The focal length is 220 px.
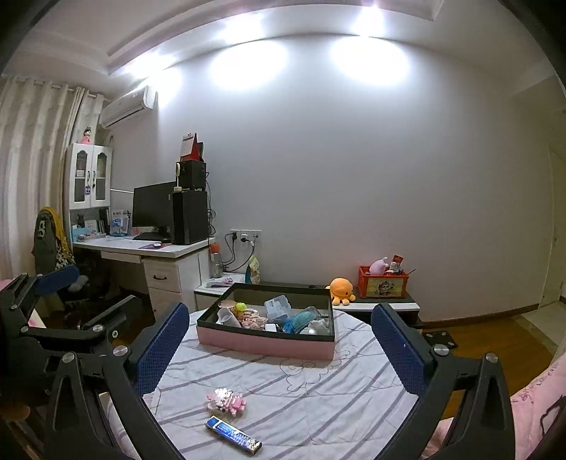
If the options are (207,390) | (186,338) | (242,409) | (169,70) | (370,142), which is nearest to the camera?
(242,409)

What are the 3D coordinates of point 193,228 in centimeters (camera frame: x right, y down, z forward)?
(-59.2, -10.3, 143.5)

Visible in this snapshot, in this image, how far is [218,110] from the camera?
152.3cm

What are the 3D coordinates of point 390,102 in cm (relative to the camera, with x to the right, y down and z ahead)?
(85.8, -108.2, 125.8)

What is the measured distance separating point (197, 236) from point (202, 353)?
121.7 cm

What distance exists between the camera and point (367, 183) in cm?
141.2

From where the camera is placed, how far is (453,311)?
1.40 m

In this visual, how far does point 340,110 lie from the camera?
4.440 ft

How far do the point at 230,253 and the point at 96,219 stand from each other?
178.5 cm

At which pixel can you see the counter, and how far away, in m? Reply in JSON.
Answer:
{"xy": [318, 407], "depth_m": 0.256}

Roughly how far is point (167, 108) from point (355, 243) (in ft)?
6.82

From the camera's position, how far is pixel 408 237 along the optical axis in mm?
1411

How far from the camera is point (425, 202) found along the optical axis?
1340 millimetres

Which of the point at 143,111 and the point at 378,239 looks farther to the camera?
the point at 143,111

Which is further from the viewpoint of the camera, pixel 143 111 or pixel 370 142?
pixel 143 111

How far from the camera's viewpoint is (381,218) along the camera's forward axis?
4.699 ft

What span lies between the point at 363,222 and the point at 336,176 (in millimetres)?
369

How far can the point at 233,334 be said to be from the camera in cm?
39.7
